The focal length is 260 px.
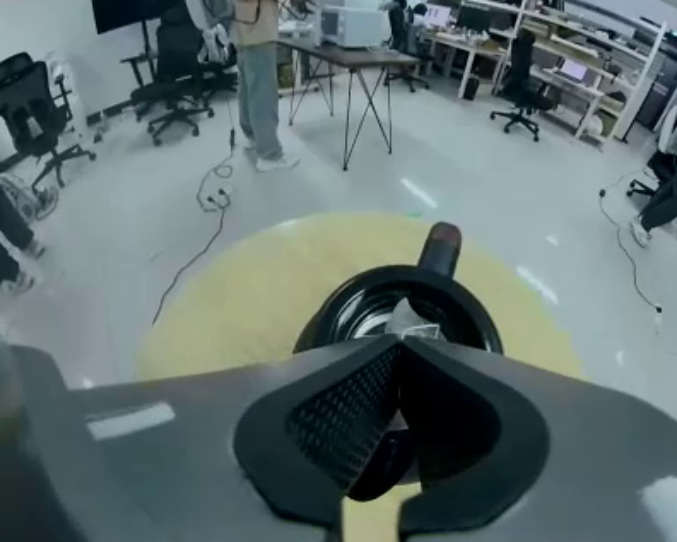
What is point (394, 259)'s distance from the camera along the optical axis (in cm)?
39.1

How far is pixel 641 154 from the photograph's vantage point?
2038 mm

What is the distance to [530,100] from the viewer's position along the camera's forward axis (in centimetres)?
186.5

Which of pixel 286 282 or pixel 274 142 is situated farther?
pixel 274 142

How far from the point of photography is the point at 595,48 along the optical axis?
4.978 feet

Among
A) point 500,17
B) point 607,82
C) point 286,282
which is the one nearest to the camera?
point 286,282

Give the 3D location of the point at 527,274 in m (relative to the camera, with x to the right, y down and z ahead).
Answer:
(1.033, 0.058, 1.199)

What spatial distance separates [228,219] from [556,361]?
163.2 centimetres

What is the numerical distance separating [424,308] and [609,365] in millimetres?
1534

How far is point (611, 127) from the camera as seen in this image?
5.976ft

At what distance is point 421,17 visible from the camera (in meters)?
2.685

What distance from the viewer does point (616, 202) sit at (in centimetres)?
147.1

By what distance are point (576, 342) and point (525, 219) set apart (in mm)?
879

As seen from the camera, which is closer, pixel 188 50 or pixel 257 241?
pixel 257 241

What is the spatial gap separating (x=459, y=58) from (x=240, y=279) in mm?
4867

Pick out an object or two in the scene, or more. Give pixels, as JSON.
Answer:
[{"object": "small white tea bag", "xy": [404, 317]}, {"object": "open teapot", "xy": [323, 315]}]

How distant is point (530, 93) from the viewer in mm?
1825

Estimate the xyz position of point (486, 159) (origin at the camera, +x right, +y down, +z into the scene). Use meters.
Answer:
(1.249, -0.939, 1.826)
